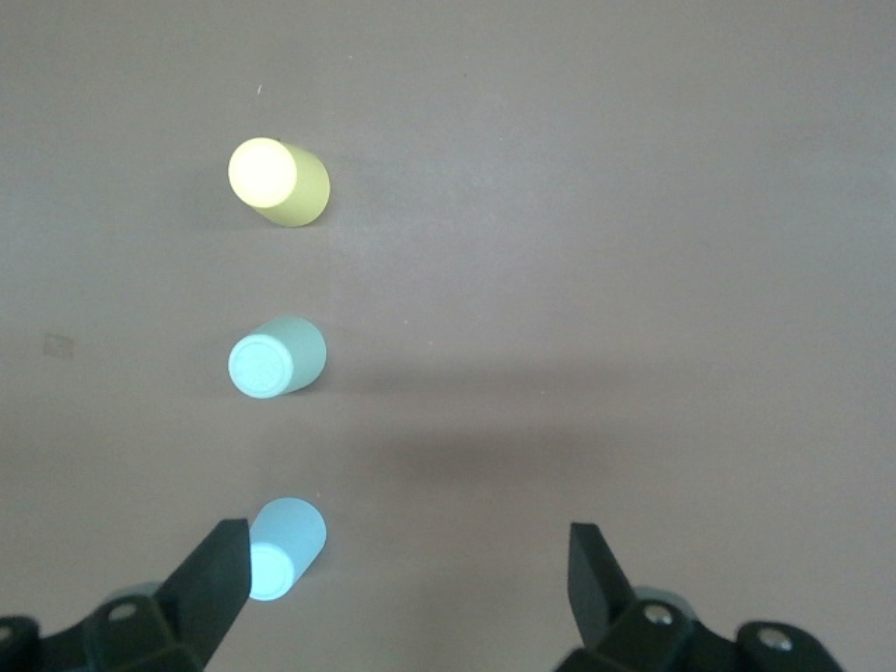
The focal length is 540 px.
What left-right and up-down translation of the end effector aligns it with the pale mint plastic cup near column 277, row 360, leaving depth alone (millimeters)? A rough figure will do. Positive means left and up. Answer: +134, +6
How far is the yellow cup near column 277, row 178 from the end of the gripper fingers (millimeters)? A rough figure will do. Answer: 363
find the forward offset of the pale mint plastic cup near column 277, row 360 from the fingertips along the gripper's pointing direction
Give it in millimeters. A rough figure will do. Answer: 301
